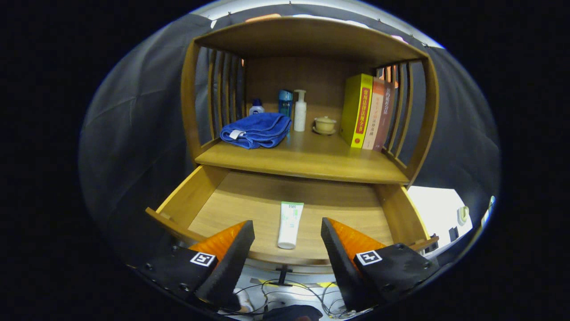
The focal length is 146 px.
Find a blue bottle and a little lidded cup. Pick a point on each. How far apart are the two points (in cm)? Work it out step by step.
Blue bottle: at (285, 102), depth ≈ 52.8 cm
Little lidded cup: at (325, 125), depth ≈ 54.5 cm
Gap in the image plane ≈ 18.8 cm
Depth gap = 54.5 - 52.8 = 1.7 cm
Straight-line distance = √(gap in the image plane² + depth gap²) = √(18.8² + 1.7²) = 18.9 cm
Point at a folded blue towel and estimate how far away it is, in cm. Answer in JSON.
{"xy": [257, 129], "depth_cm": 41.0}
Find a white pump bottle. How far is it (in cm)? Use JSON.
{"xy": [300, 111], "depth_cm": 56.2}
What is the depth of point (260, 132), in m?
0.410
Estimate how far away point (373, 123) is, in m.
0.419
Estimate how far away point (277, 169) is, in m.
0.321
